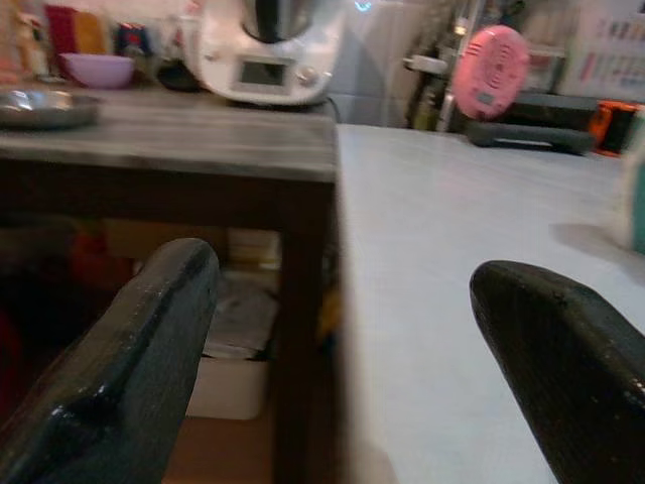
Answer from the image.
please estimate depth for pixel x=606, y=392 About 61 millimeters
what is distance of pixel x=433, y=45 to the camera About 861 millimeters
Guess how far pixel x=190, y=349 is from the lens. About 84 millimeters
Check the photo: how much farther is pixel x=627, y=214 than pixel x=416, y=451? About 154 millimeters
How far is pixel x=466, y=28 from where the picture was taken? About 707 millimeters
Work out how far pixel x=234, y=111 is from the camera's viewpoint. About 763 millimeters
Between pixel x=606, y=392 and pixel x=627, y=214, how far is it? About 293 millimeters
